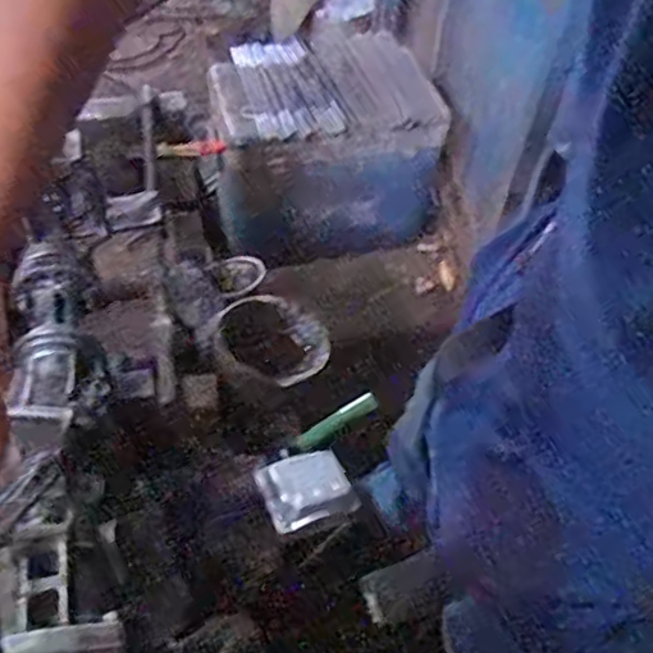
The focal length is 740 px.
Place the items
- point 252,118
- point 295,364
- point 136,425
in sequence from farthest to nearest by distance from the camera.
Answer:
point 252,118 > point 295,364 > point 136,425

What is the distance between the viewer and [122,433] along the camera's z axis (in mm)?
678

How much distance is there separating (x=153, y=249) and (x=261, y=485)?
0.33m

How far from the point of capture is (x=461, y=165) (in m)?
1.80

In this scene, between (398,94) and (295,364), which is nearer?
(295,364)

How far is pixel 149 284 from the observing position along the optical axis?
80.2 cm

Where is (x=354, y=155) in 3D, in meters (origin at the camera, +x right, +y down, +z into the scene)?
(0.059, -0.372, 1.631)

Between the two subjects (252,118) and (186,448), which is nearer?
(186,448)

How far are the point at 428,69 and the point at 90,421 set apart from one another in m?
1.42

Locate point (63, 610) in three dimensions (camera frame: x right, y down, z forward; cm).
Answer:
(-18.3, 19.8, 50.3)

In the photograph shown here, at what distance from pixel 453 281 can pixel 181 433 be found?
1.17 meters

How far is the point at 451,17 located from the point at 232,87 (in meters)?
0.58

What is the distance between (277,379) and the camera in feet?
2.59

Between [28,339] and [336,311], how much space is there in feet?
1.16

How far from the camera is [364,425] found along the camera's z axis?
0.81 m

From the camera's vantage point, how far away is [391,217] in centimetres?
176.8

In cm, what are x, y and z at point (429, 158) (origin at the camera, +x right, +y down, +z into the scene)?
(23.5, -38.6, 173.3)

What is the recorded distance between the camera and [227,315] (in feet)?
2.68

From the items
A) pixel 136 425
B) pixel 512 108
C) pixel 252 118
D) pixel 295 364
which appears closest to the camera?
pixel 136 425

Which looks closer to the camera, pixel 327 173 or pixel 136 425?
pixel 136 425

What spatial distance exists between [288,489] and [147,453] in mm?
140

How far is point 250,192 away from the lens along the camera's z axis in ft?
5.06

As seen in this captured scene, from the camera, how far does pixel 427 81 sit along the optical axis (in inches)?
69.54
